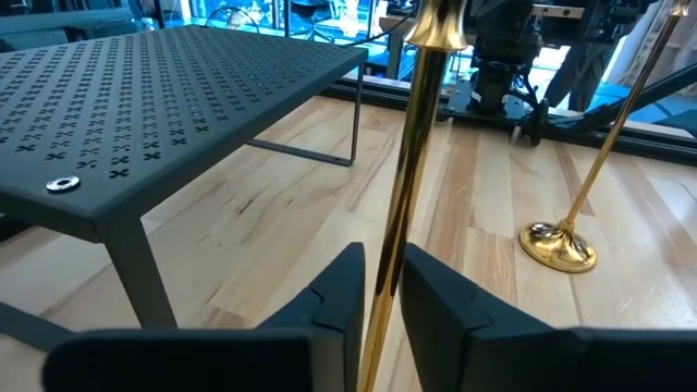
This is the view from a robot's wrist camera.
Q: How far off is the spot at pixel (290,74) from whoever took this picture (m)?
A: 0.270 metres or so.
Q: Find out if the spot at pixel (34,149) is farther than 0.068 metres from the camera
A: yes
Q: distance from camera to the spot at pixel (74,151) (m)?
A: It's roughly 0.146 metres from the lens.
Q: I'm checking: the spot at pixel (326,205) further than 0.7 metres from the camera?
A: no
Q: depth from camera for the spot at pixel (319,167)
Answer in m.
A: Roughly 0.437 metres from the viewpoint.
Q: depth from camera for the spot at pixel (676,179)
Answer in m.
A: That's 0.477 metres.
